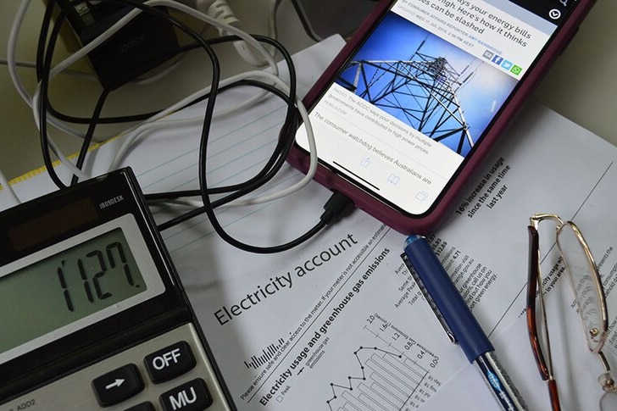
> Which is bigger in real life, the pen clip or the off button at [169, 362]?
the pen clip
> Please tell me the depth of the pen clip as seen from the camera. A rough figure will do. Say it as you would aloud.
thirty-seven centimetres
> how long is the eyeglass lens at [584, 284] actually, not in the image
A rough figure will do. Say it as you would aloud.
five centimetres
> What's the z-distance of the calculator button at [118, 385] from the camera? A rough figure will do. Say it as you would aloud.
thirty-three centimetres
